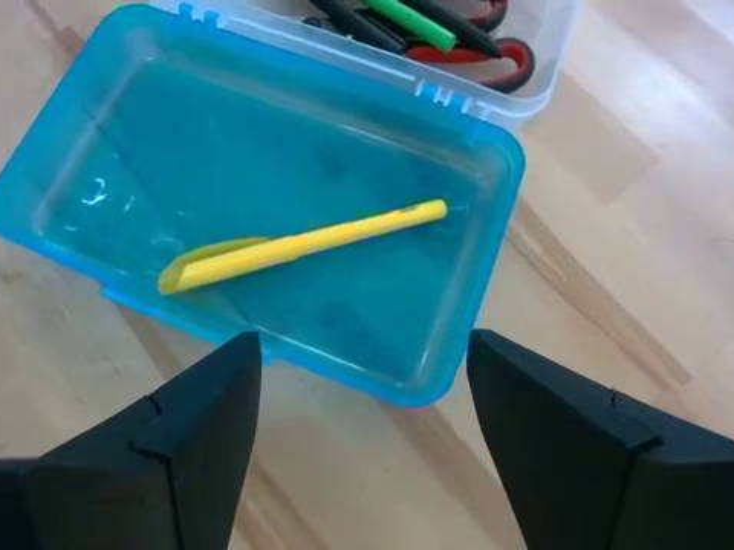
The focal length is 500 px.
Q: Are the camera and point 141,185 less than 47 cm apart? Answer yes or no.
A: yes
Q: which one closer to camera, point 116,425 or point 609,51? Tell me briefly.
A: Depth-wise, of point 116,425 and point 609,51, the nearer is point 116,425.
Q: Which lies at a shorter distance from the camera: point 101,388 or point 665,287? Answer in a sentence.
A: In this photo, of point 101,388 and point 665,287, the one closer to the camera is point 101,388.
Q: distance camera the green marker at 416,23
No need to be exact. Answer in a sentence.
A: From where the picture was taken, the green marker at 416,23 is about 26 cm away.
